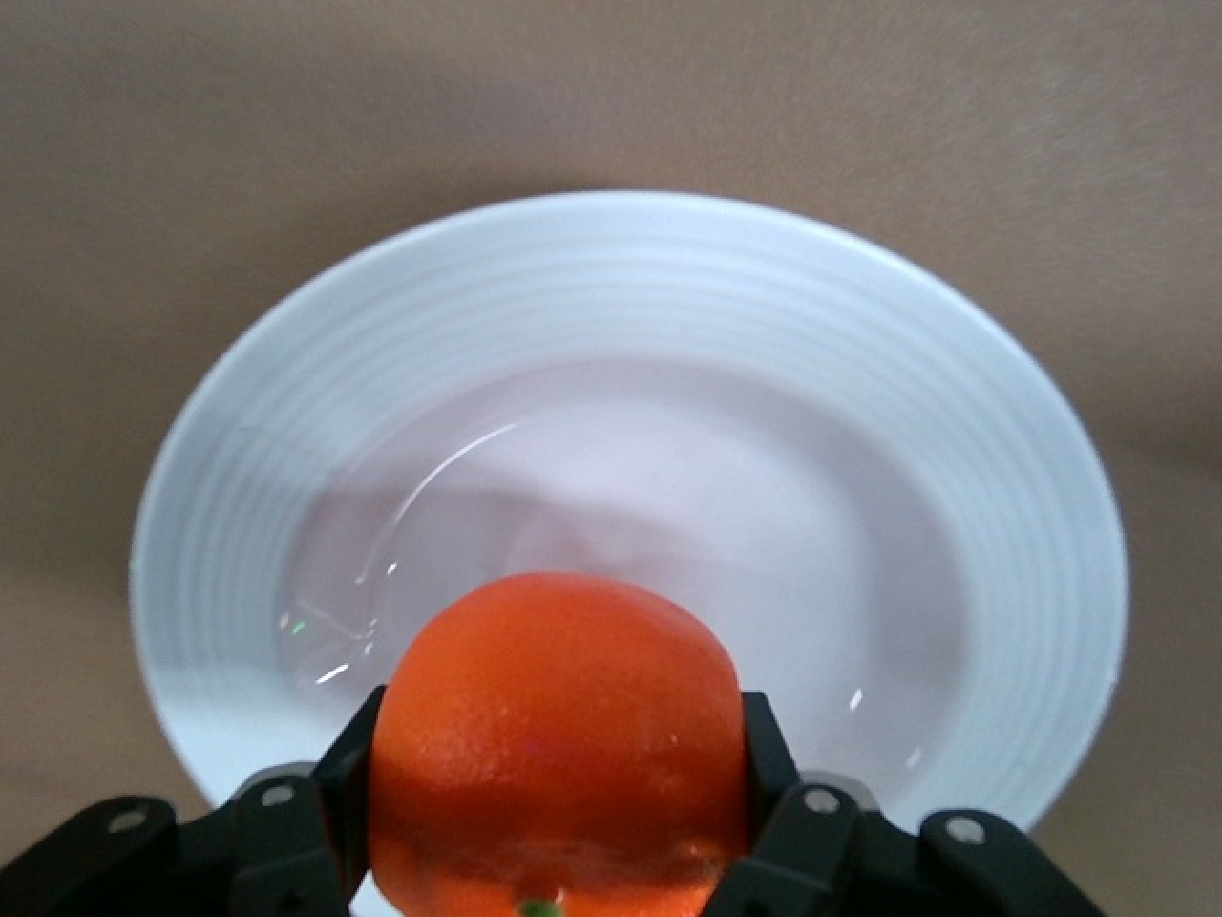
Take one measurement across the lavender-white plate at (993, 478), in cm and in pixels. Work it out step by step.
True size ~ 20.1 cm
Opposite edges: (147, 485), (1120, 525)
Size in the image = sqrt((1120 - 147)**2 + (525 - 485)**2) = 974 px
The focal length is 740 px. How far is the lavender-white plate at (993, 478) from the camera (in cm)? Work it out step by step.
Distance = focal length * true size / size in the image = 740 * 20.1 / 974 = 15.3 cm
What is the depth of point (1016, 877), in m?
0.097
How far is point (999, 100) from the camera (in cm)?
14.1
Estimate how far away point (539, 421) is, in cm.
16.1
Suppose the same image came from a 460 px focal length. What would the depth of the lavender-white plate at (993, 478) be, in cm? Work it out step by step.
Distance = focal length * true size / size in the image = 460 * 20.1 / 974 = 9.5 cm
